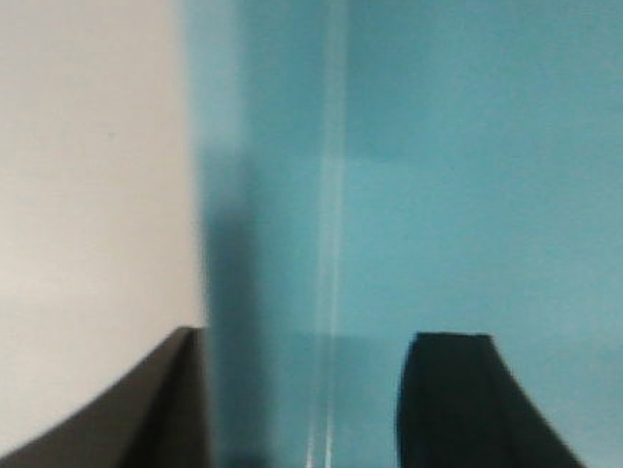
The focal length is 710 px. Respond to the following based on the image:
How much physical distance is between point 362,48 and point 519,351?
85 mm

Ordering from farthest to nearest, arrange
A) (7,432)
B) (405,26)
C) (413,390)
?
(7,432), (405,26), (413,390)

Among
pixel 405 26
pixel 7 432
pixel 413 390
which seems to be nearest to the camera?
pixel 413 390

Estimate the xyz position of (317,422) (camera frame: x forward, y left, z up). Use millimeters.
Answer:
(190, -2, -50)

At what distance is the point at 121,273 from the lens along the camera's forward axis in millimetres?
185

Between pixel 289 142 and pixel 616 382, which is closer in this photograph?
pixel 289 142

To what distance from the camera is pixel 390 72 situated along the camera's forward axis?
0.505 feet

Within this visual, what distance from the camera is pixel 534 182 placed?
0.526 ft

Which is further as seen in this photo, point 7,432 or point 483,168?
point 7,432

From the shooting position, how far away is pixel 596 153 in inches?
6.21

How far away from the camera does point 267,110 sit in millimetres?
148

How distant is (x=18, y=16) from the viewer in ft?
0.538

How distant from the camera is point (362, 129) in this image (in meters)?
0.159

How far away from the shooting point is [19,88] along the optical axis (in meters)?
0.170

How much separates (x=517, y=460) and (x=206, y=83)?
0.112 m

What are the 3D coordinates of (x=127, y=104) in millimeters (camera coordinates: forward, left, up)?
(170, 44, 31)

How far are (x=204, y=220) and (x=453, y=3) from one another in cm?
7.9

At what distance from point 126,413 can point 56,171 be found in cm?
10.8

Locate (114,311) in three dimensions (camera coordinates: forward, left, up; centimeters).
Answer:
(18.8, 5.2, -2.0)

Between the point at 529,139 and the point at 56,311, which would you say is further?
the point at 56,311

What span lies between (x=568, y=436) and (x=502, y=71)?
0.098 meters

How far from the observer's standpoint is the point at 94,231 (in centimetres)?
18.1

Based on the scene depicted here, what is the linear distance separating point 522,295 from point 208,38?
0.313ft
